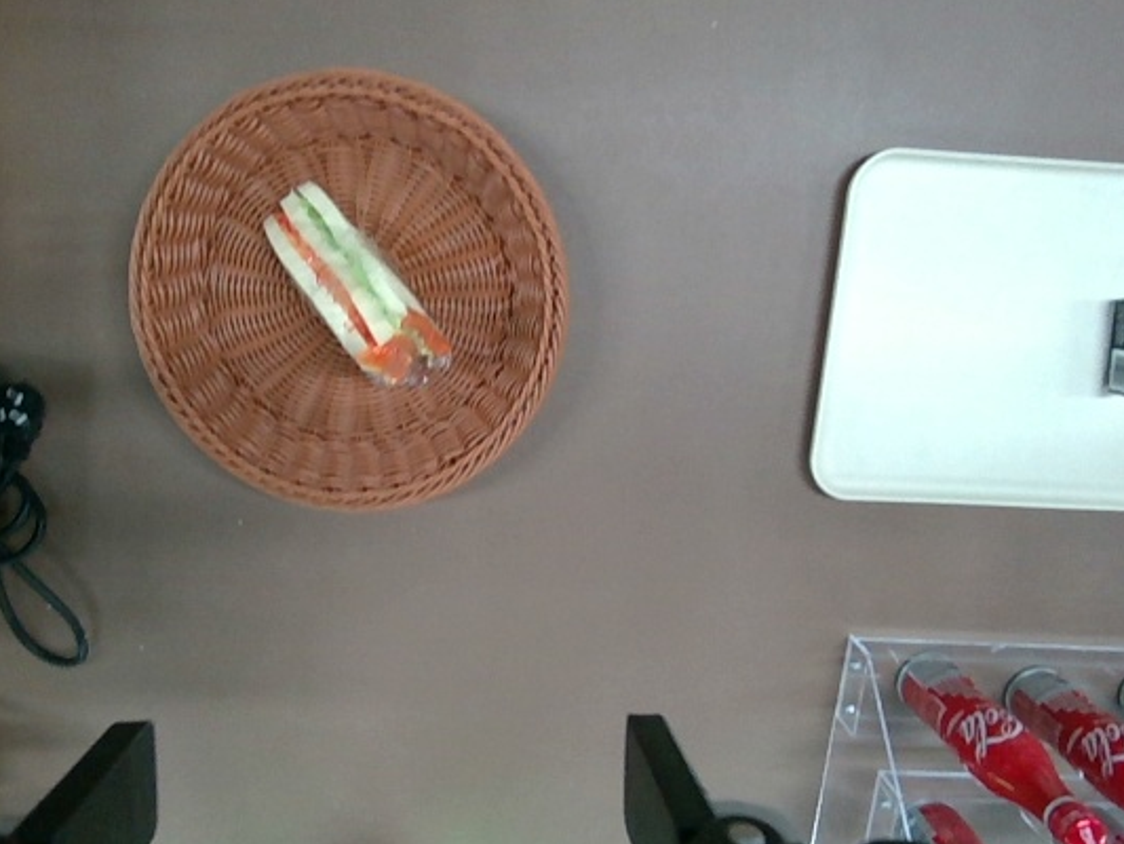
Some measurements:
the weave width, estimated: 291 mm
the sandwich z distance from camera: 496 mm
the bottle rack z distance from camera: 573 mm
